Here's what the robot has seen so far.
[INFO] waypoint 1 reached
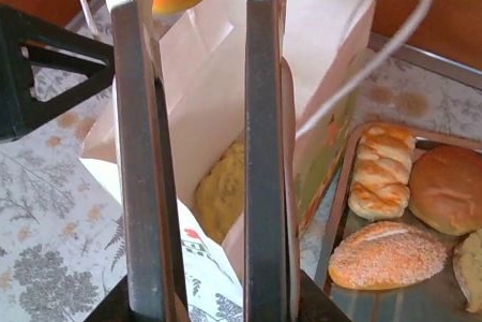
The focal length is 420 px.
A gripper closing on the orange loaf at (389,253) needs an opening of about 0.07 meters.
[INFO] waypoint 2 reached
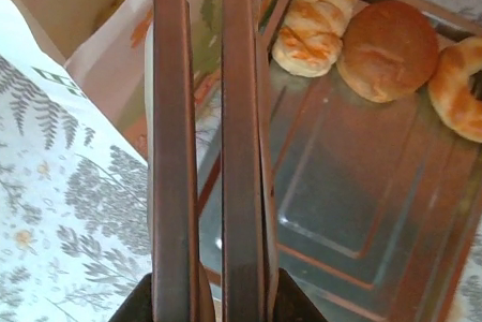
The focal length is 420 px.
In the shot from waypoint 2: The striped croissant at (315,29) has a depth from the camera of 0.38 meters.
